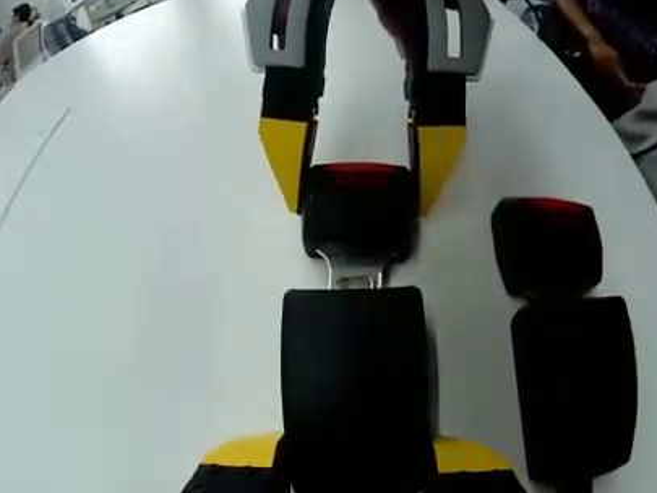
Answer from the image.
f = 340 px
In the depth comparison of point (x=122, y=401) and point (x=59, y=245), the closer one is point (x=122, y=401).
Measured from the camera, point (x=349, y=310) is 12.0cm away.
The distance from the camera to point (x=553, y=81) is 24.4cm.
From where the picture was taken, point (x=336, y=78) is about 24.7cm away.
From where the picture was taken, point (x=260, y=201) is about 18.7cm away.
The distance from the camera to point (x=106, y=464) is 11.8cm.
